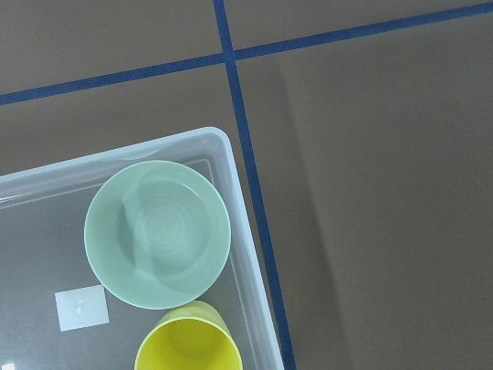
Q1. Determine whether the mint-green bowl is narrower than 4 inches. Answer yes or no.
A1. no

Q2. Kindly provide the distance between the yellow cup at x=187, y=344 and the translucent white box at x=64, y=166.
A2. roughly 7.8 inches

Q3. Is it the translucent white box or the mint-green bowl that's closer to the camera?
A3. the translucent white box

